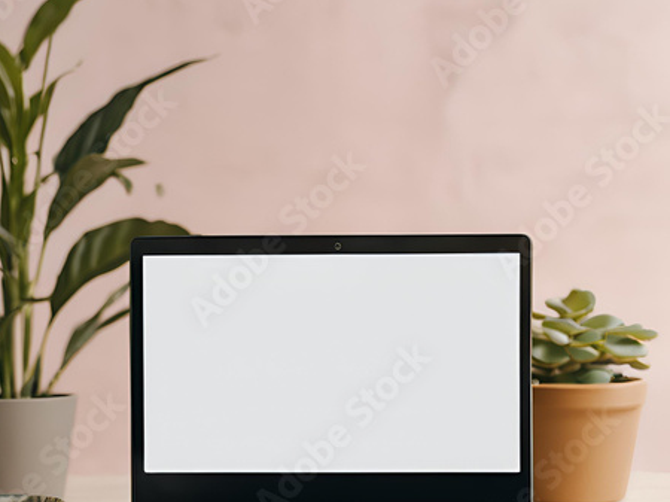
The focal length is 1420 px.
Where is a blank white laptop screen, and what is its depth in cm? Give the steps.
Position in the image: (331, 364)
Edges: (143, 364), (515, 364)
Size in pixels = 515 - 143 = 372 px
Actual size ≈ 30.1 cm
Depth = focal length · actual size / size in pixels = 1420 · 30.1 / 372 = 114.9 cm
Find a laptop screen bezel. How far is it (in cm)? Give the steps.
Position in the image: (332, 483)
Edges: (133, 411), (529, 411)
Size in pixels = 529 - 133 = 396 px
Actual size ≈ 31.7 cm
Depth = focal length · actual size / size in pixels = 1420 · 31.7 / 396 = 113.7 cm
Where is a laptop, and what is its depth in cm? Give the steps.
Position in the image: (331, 419)
Edges: (134, 428), (527, 410)
Size in pixels = √((527 - 134)² + (428 - 410)²) = 393 px
Actual size ≈ 31.7 cm
Depth = focal length · actual size / size in pixels = 1420 · 31.7 / 393 = 114.5 cm
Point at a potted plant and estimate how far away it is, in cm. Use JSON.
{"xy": [585, 401], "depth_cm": 122.2}
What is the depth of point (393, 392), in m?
1.145
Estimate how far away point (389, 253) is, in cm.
114.7
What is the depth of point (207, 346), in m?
1.149
